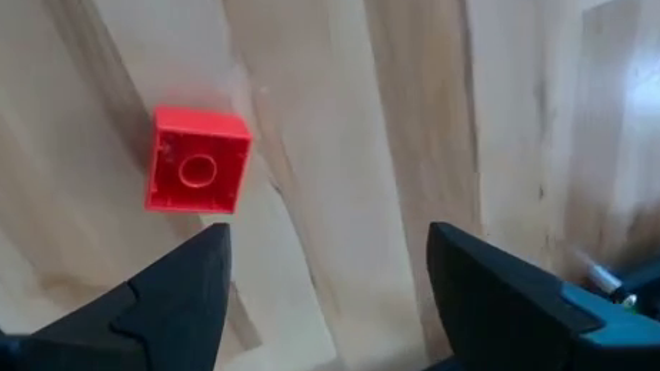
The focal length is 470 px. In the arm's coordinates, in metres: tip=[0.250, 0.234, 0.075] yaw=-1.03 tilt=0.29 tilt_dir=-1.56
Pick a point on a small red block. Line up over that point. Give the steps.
Small red block: at (203, 139)
Spot straight below the gripper: (266, 109)
Offset right in the image ≈ -0.026 m
Offset up in the image ≈ 0.001 m
Image right, in the arm's axes = (cos(yaw), sin(yaw)) = (cos(-1.03), sin(-1.03)) = (0.515, -0.857)
Image up, in the arm's axes = (-sin(yaw), cos(yaw)) = (0.857, 0.515)
Move = offset right * image right + offset up * image up = -0.026 * (0.515, -0.857) + 0.001 * (0.857, 0.515) = (-0.013, 0.023) m
Target = tip + move = (0.250, 0.234) + (-0.013, 0.023) = (0.237, 0.257) m
Length of the move = sqrt((-0.013)^2 + 0.023^2) = 0.026 m
Lined up before moving (within 0.02 m)? 0.026 >= 0.02, so no
